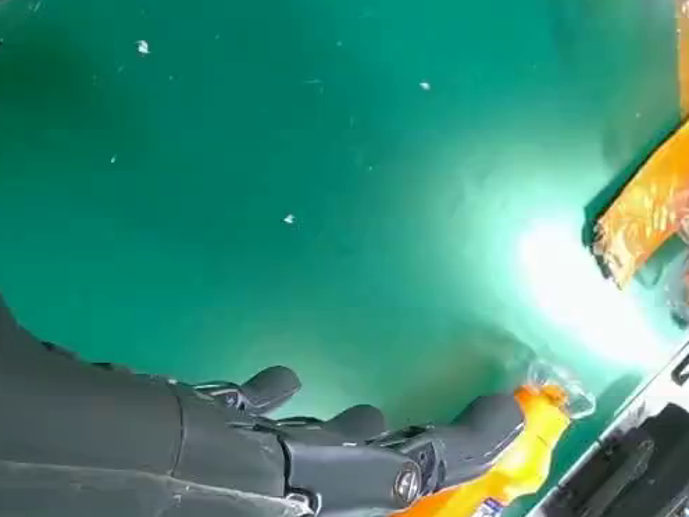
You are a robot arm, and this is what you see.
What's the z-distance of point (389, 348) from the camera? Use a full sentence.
The z-distance from the camera to point (389, 348) is 37.5 cm.
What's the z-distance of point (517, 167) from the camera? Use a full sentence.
The z-distance from the camera to point (517, 167) is 34.7 cm.
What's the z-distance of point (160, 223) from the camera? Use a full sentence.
The z-distance from the camera to point (160, 223) is 23.4 cm.
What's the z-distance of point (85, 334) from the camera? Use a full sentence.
The z-distance from the camera to point (85, 334) is 24.2 cm.
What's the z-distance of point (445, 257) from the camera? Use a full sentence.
The z-distance from the camera to point (445, 257) is 35.5 cm.
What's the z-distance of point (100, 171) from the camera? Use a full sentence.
The z-distance from the camera to point (100, 171) is 21.0 cm.
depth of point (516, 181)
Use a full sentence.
From the lens, point (516, 181) is about 35.3 cm away.
